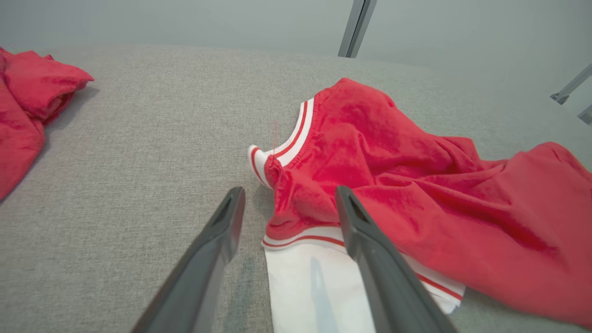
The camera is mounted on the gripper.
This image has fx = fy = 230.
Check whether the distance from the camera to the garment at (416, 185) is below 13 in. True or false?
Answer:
True.
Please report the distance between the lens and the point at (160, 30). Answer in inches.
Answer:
21.4 in.
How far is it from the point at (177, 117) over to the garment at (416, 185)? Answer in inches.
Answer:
9.0 in.
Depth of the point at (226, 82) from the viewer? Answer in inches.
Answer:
11.2 in.
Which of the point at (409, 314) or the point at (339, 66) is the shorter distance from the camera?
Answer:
The point at (409, 314).
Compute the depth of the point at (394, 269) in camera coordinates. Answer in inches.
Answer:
2.6 in.
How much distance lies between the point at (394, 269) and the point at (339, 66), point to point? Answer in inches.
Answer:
14.6 in.
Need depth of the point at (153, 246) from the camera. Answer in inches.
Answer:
6.2 in.
